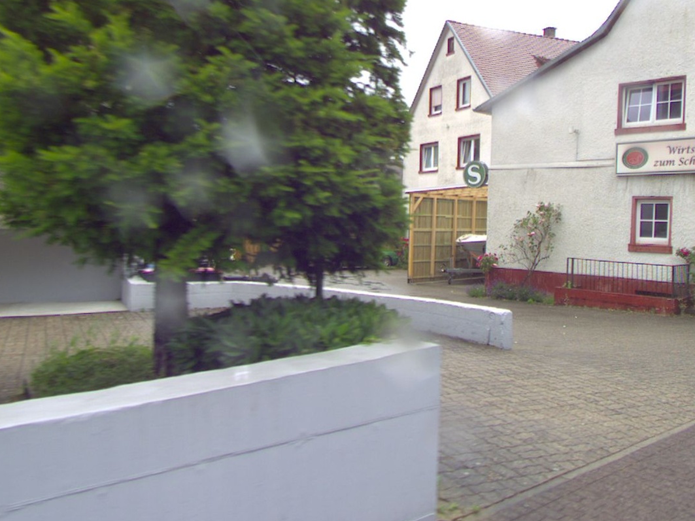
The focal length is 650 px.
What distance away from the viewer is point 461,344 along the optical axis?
8237 millimetres

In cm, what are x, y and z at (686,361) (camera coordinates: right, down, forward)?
(398, 114, 777)

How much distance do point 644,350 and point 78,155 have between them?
8247 mm

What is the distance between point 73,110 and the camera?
2.87 meters

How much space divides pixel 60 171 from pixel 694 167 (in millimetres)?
15523

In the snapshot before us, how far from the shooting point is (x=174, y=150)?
8.95 feet

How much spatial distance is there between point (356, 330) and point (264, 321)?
59.3 inches

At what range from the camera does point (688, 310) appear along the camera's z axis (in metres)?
14.7

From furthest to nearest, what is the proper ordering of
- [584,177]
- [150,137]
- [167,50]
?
[584,177] → [150,137] → [167,50]

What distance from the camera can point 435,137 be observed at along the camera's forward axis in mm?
31074

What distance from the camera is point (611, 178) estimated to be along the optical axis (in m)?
16.5

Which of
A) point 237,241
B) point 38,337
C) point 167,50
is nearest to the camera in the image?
point 167,50

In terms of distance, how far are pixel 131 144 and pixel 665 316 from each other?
43.8 feet

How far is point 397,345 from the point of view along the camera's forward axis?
7946 millimetres

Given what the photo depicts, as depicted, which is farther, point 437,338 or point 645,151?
point 645,151

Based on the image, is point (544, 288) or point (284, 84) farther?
point (544, 288)

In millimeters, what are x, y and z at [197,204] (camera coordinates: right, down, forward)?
(-680, -242, 2910)

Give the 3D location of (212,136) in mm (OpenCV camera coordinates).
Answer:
(-581, -510, 2751)

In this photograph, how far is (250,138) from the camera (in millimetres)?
2830

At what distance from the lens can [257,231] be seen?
310cm

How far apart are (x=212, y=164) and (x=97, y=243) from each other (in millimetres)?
633

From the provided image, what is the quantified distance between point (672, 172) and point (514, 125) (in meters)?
4.57

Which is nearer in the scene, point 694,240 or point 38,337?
point 38,337
